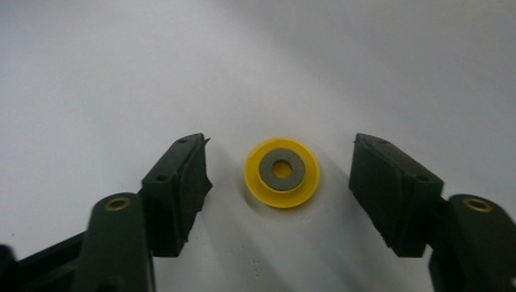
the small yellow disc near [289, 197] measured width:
1 in
